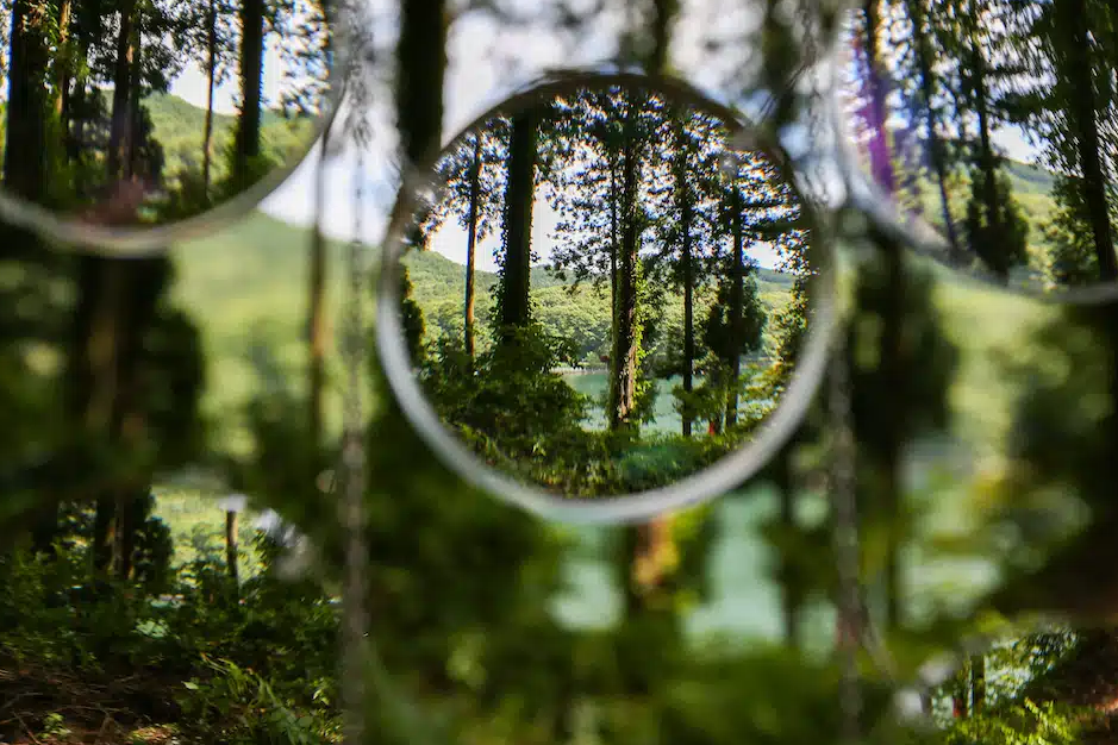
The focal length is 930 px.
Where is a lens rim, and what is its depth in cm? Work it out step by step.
Location: (628, 502)
Edges: (380, 263), (805, 413)
Apparent size = √((805 - 380)² + (413 - 263)²) = 451 px
Real size ≈ 11.9 cm
Distance from the camera = focal length · real size / apparent size = 930 · 11.9 / 451 = 24.5 cm
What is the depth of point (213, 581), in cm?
36.4
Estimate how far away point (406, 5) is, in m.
0.277
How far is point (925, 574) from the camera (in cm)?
24.4
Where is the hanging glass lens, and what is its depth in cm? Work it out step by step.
Location: (603, 301)
Edges: (398, 205), (807, 394)
Apparent size = √((807 - 398)² + (394 - 205)²) = 451 px
Real size ≈ 12.4 cm
Distance from the camera = focal length · real size / apparent size = 930 · 12.4 / 451 = 25.6 cm
